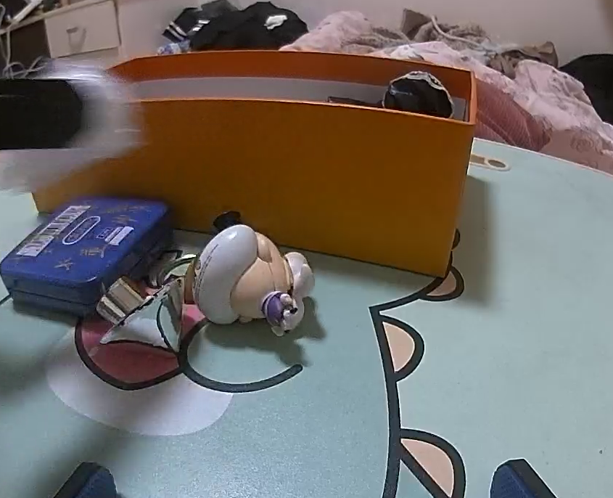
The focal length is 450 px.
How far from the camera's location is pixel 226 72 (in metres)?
0.285

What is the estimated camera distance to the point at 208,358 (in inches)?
5.61

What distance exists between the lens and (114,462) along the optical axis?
10.8cm

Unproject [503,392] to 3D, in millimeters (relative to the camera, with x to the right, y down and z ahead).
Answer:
(64, 44, 129)

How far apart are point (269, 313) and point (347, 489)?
0.197 feet

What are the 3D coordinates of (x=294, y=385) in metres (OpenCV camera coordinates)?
(-0.004, 0.042, 0.134)

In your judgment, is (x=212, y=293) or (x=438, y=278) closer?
(x=212, y=293)

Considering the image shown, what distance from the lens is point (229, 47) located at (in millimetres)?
1274

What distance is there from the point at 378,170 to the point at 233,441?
10.4 centimetres

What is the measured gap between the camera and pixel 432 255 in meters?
0.172

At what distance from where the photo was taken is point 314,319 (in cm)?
15.8

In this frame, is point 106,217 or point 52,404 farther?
point 106,217

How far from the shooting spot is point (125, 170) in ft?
0.649

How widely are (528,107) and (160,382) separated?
2.011 feet

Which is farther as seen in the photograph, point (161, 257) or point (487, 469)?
point (161, 257)

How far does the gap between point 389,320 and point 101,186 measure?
0.504ft

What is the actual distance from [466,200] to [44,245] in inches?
8.40

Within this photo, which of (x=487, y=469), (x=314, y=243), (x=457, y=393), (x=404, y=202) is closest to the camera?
(x=487, y=469)

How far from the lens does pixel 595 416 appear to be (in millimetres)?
119

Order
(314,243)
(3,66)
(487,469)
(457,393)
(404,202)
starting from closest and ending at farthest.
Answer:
(487,469) → (457,393) → (404,202) → (314,243) → (3,66)

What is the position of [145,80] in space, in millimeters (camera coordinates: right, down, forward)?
(-117, -130, 303)

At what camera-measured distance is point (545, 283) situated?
0.585 ft

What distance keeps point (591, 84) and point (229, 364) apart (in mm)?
1224
